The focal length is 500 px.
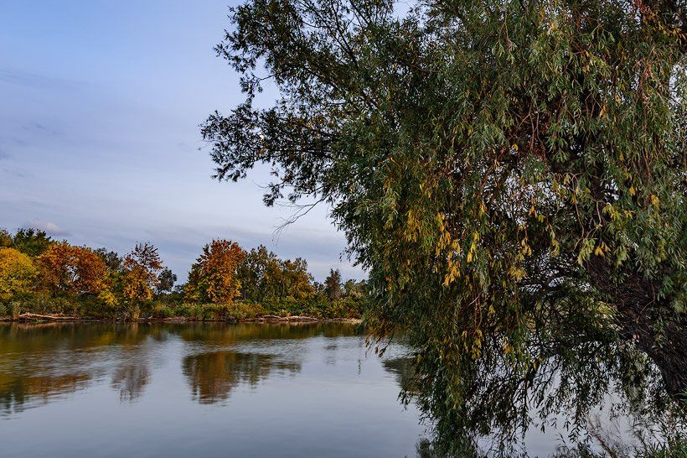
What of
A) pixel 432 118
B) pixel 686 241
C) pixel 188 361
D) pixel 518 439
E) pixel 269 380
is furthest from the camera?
pixel 188 361

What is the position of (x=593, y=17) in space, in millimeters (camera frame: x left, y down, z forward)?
(-2877, -2428, 5369)

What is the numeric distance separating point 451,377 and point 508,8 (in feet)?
15.2

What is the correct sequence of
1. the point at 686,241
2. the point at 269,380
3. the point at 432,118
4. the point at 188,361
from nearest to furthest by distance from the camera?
the point at 686,241 → the point at 432,118 → the point at 269,380 → the point at 188,361

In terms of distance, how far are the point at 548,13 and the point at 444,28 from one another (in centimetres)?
221

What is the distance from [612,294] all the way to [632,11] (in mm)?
3444

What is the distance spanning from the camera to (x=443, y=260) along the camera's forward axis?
5875 millimetres

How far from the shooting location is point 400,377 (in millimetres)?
17684

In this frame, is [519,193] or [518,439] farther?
[518,439]

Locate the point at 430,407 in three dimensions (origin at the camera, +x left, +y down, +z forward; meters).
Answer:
(-1.41, 2.83, 7.84)

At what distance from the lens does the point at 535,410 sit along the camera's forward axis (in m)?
11.0

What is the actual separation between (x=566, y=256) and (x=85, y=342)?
26523 mm

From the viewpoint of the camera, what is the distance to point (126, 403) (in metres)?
13.4

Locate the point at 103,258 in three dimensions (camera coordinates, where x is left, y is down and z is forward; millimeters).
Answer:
(23775, 2934, 52900)

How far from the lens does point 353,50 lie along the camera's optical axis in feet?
28.9

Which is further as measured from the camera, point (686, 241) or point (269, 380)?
point (269, 380)

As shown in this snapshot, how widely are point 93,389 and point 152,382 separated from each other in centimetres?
177

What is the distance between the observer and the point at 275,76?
10.3 metres

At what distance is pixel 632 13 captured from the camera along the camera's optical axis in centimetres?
529

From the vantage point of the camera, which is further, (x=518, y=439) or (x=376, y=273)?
(x=518, y=439)

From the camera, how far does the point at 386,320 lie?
7357mm

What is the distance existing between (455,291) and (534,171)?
6.29ft

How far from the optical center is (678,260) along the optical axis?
482 cm
